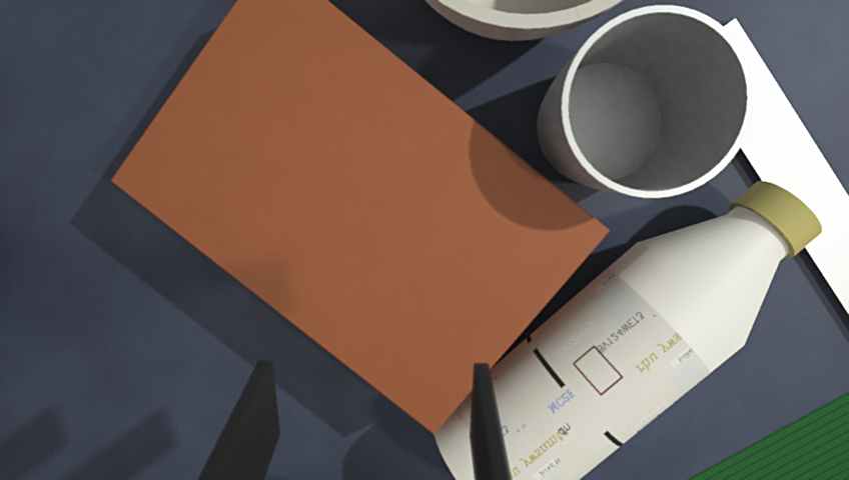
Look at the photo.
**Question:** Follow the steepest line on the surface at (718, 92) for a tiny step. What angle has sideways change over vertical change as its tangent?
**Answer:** 1°.

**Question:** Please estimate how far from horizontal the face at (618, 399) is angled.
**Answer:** 2°.

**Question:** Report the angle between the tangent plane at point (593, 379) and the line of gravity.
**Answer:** 70°.

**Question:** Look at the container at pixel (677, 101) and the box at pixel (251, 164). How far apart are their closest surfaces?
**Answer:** 0.7 cm.

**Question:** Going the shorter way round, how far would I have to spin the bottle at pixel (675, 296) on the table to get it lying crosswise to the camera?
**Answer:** 43°.

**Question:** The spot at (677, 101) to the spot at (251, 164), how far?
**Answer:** 17.0 cm.

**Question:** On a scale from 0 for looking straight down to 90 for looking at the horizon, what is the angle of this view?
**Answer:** 7°.

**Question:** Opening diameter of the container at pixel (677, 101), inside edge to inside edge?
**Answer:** 5.6 cm.

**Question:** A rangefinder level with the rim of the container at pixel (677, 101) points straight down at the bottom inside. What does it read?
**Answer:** 6.2 cm.

